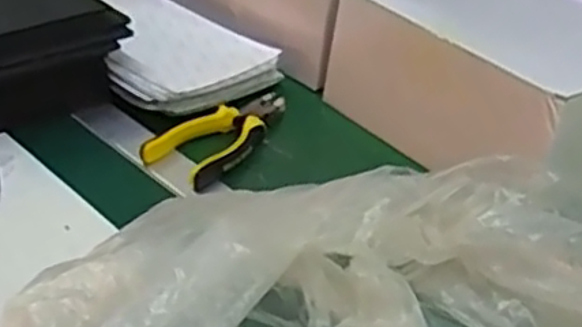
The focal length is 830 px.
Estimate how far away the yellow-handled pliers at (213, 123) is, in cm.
72.5
